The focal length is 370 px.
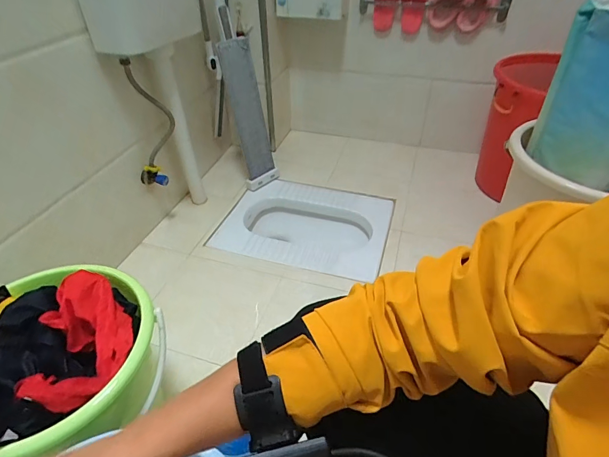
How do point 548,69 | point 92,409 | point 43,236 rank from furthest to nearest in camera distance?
1. point 548,69
2. point 43,236
3. point 92,409

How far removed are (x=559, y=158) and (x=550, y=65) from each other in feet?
1.39

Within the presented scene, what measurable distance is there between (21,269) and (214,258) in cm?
45.3

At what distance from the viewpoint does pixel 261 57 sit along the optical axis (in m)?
1.33

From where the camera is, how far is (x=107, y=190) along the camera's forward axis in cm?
101.6

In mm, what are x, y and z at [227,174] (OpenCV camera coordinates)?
(-267, -186, 1297)

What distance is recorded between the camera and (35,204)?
854 mm

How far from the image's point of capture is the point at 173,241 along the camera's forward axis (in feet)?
3.76

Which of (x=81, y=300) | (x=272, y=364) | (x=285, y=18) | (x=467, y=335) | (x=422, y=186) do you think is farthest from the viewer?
(x=422, y=186)

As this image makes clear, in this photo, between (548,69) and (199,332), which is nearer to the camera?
(199,332)

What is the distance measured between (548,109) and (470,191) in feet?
1.77

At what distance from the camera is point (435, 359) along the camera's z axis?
266 millimetres

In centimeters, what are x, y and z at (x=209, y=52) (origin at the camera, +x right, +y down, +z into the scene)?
(-30.0, -55.8, 118.2)

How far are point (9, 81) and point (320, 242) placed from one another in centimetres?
94.8

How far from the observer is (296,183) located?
1.36m

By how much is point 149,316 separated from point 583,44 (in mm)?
938

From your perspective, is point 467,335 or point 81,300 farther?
point 81,300

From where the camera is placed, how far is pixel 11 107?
2.643 feet

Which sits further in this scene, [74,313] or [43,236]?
[43,236]

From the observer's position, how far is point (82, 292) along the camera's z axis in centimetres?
58.8

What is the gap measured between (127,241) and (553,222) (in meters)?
1.09

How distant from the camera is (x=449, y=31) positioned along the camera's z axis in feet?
3.88

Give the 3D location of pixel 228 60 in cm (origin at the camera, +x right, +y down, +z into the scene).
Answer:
(-21.6, -47.9, 106.3)
